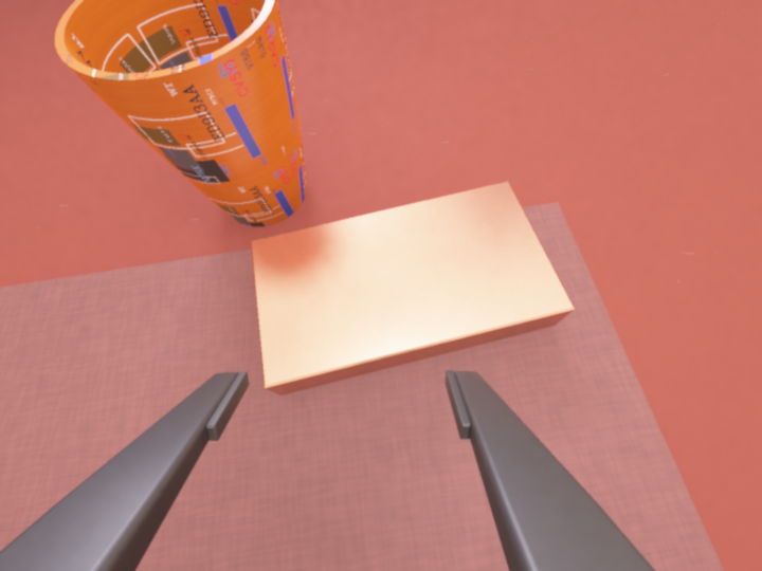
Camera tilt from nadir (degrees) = 25°
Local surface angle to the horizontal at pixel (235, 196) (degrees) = 81°
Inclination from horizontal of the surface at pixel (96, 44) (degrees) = 86°
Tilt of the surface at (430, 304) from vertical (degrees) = 90°
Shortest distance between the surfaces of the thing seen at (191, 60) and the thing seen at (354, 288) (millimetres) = 20 millimeters
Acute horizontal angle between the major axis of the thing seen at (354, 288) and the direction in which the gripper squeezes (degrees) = 13°
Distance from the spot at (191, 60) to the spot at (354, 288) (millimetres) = 129 millimeters
